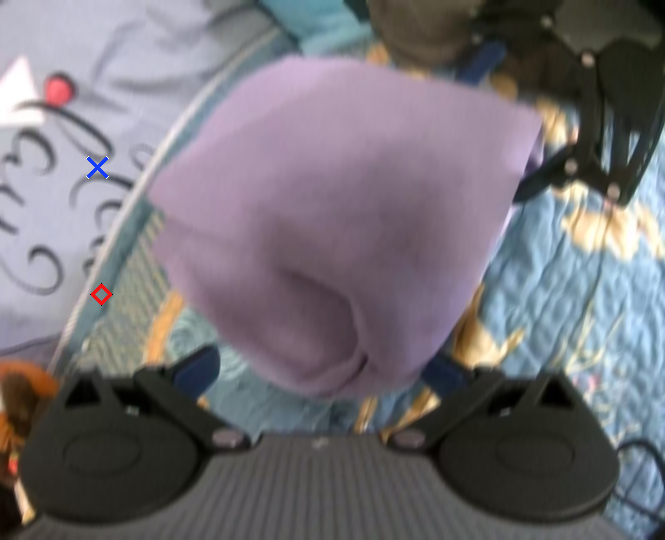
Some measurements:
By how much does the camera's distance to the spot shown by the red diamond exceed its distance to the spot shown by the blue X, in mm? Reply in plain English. It's 60 millimeters deeper.
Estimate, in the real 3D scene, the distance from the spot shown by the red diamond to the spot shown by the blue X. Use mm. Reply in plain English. My estimate is 174 millimeters.
